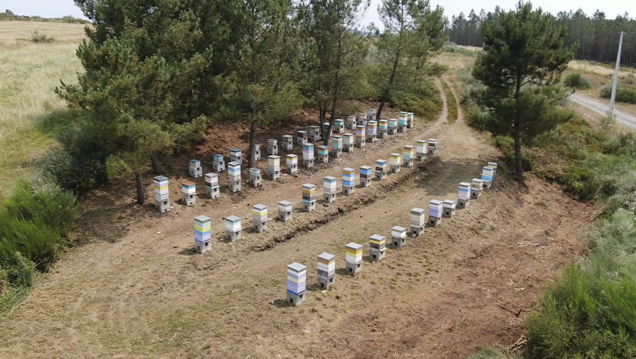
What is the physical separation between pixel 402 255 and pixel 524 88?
12.4 m

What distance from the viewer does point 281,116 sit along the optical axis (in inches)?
671

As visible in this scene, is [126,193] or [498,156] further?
[498,156]

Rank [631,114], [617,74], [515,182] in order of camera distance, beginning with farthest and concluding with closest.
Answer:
1. [631,114]
2. [617,74]
3. [515,182]

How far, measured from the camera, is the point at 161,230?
12633 millimetres

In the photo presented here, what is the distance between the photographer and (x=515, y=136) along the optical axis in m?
19.2

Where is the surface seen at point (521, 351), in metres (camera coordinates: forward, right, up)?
(7.85, 3.64, -3.09)

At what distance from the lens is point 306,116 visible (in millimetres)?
25219

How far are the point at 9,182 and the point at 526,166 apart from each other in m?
20.6

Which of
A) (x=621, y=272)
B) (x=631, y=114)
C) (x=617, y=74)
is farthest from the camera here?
(x=631, y=114)

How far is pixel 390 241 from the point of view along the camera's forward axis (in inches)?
503

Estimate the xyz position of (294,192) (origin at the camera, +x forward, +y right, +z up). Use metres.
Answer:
(15.83, -0.86, -0.46)

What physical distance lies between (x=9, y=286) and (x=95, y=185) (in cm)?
502

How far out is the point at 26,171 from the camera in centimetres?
1376

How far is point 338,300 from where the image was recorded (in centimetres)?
962

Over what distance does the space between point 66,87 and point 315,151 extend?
1108 cm

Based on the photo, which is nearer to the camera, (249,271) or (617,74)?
(249,271)

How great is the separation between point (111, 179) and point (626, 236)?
15004 millimetres

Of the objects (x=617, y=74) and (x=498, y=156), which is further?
(x=617, y=74)

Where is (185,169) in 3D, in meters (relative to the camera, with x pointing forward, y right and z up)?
(16.66, -5.04, 0.39)

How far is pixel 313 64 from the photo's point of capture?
18.9m

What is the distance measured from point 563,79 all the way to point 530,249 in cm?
3746

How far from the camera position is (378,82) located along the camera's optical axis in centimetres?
2489
